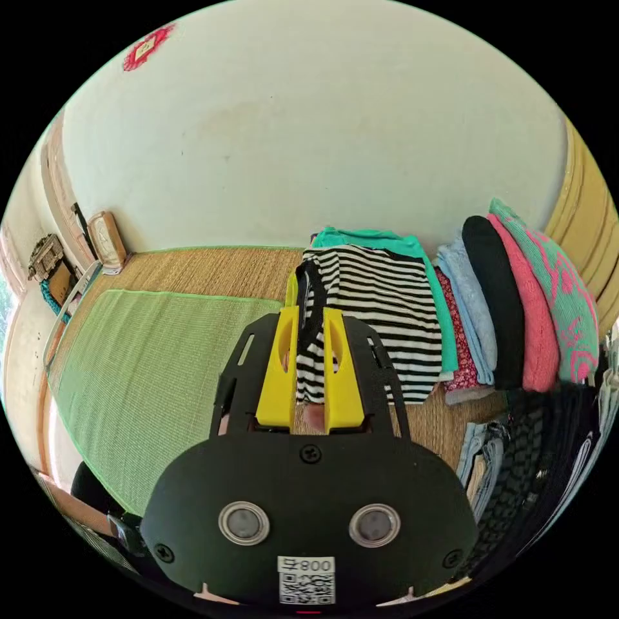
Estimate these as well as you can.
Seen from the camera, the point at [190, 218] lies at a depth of 0.530 m.
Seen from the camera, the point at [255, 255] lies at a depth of 0.581 m.
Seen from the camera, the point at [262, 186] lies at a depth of 0.430 m.
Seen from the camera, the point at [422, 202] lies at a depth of 0.386 m.
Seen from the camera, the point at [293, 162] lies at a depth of 0.368 m.
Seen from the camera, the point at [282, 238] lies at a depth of 0.577 m.
